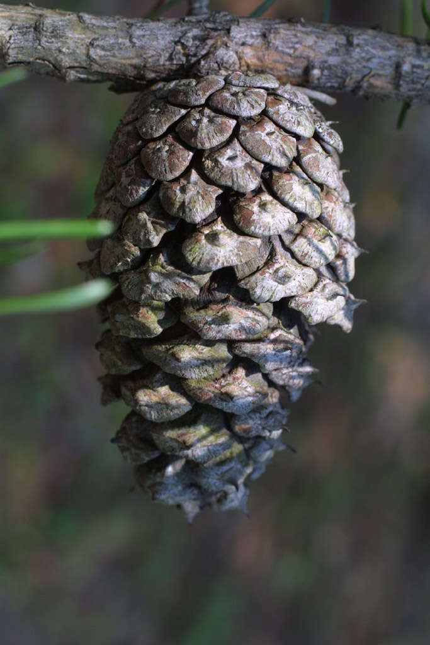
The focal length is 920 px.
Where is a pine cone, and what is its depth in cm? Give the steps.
Position in the image: (216, 274)
Edges: (191, 516), (239, 75)
Size in the image = √((239 − 191)² + (516 − 75)²) = 444 px
Actual size ≈ 5.3 cm
Distance = focal length × actual size / size in the image = 920 × 5.3 / 444 = 11.0 cm
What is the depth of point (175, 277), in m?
0.106
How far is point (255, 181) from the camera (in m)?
0.105
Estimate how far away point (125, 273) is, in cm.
11.0
